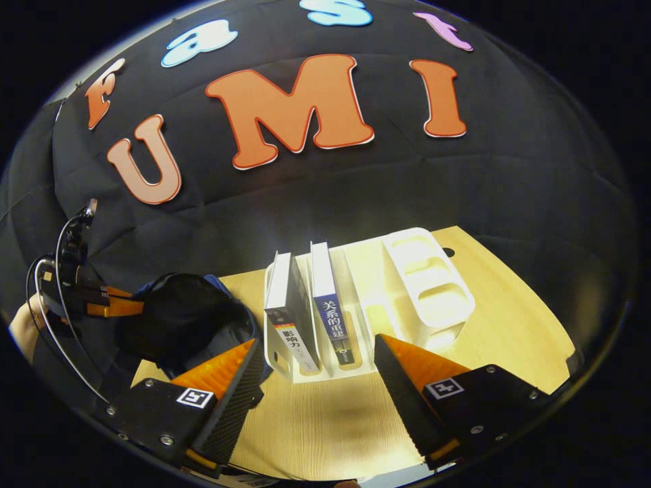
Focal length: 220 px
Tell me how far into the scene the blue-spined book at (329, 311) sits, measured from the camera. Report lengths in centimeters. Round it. 29 cm
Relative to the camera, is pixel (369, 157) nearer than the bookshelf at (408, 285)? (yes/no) No
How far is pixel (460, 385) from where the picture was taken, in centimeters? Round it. 6 cm
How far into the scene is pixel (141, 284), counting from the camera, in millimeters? 614 mm
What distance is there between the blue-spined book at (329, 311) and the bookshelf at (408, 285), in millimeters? 159 mm
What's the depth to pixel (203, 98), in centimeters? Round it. 37 cm
